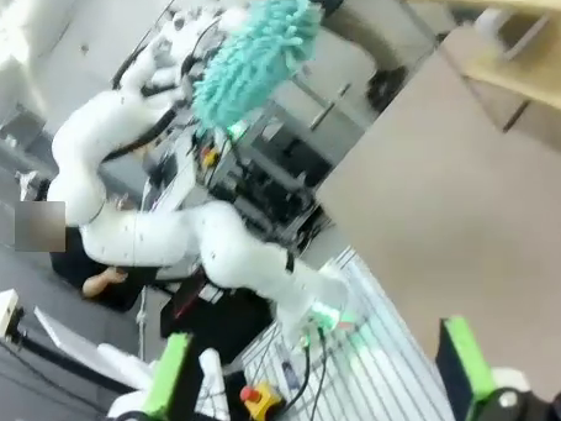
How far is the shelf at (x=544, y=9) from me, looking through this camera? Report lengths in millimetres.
about 338 millimetres
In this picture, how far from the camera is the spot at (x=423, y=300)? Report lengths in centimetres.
about 72.0 centimetres
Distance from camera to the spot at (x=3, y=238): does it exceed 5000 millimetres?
no
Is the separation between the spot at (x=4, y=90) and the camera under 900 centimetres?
yes
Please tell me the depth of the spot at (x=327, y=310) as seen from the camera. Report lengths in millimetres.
about 941 millimetres
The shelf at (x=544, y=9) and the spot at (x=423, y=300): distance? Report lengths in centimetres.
about 50.8 centimetres
